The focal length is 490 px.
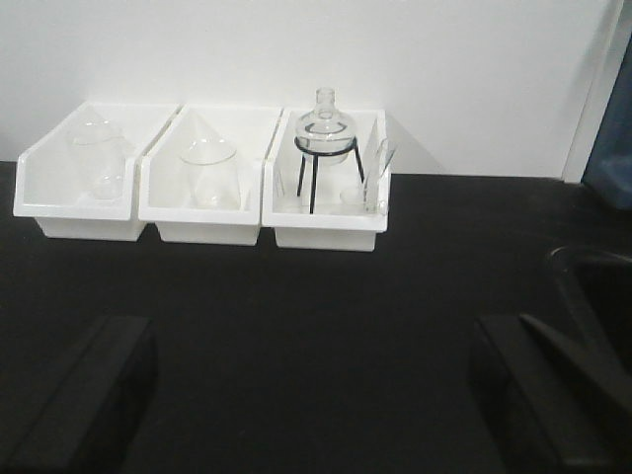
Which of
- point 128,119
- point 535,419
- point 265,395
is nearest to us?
point 535,419

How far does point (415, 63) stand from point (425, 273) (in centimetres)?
30.5

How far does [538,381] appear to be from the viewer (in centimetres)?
9.0

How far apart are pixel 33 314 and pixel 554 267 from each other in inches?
24.29

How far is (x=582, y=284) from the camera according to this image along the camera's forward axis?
1.913 ft

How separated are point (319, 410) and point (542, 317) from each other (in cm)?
27.1

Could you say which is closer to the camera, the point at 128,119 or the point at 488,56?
the point at 488,56

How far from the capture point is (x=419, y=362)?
0.494 metres

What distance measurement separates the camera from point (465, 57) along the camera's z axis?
0.689 m

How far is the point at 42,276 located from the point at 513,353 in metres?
0.633

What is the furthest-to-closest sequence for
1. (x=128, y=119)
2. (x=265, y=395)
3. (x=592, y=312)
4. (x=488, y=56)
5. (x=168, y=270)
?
(x=128, y=119), (x=488, y=56), (x=168, y=270), (x=592, y=312), (x=265, y=395)

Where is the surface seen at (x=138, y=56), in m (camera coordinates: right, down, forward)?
(-0.261, -0.243, 0.726)

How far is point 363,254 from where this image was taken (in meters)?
0.630

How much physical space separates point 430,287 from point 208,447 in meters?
0.299

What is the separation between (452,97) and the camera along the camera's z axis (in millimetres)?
723

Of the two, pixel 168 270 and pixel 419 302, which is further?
pixel 168 270

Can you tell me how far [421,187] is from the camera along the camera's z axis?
76.2cm

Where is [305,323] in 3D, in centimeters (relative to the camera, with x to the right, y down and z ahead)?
(-1.1, 11.2, 53.7)

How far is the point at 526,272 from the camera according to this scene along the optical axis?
603mm

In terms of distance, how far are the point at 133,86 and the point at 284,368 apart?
0.507 metres

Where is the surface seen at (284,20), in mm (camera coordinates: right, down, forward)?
(-43, -279, 679)

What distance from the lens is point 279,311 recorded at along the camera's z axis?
0.552 metres

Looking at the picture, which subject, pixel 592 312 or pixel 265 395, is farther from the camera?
pixel 592 312
